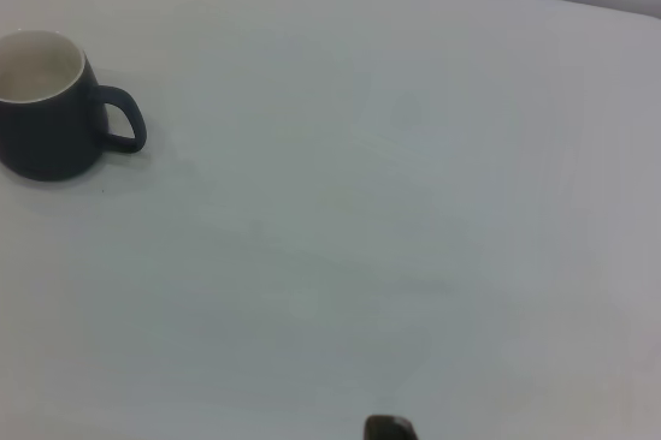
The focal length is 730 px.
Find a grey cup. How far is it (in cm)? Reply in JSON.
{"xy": [41, 106], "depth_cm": 51.8}
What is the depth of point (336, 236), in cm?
56.8
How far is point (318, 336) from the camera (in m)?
0.521
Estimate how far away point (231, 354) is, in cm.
51.3
